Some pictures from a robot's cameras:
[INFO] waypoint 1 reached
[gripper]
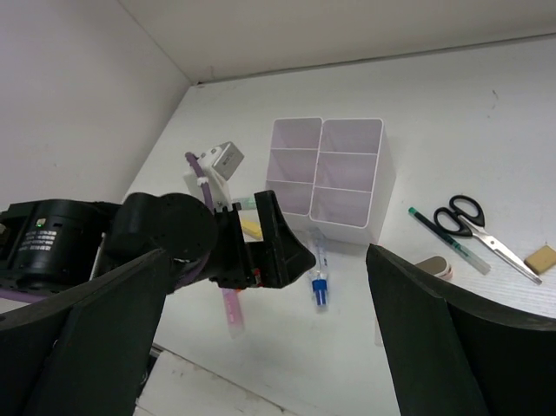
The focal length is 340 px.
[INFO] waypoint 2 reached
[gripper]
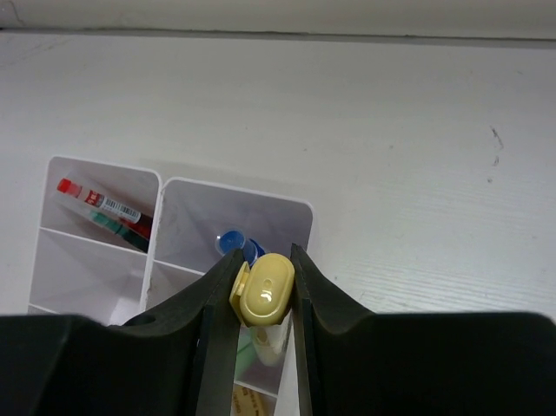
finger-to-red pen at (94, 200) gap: 0.16 m
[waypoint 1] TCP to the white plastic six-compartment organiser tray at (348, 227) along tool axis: 0.22 m
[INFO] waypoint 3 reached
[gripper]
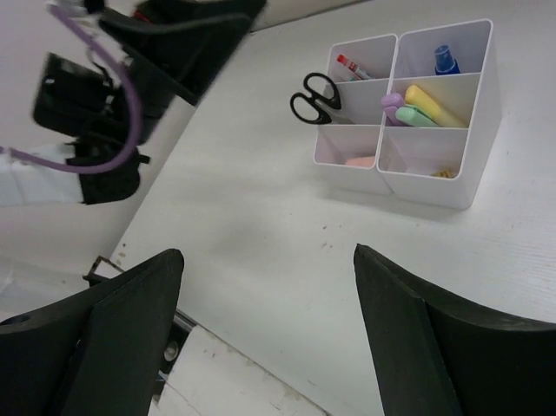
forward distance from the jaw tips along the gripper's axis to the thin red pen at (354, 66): 0.35 m
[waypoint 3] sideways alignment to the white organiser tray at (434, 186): 0.17 m to the right
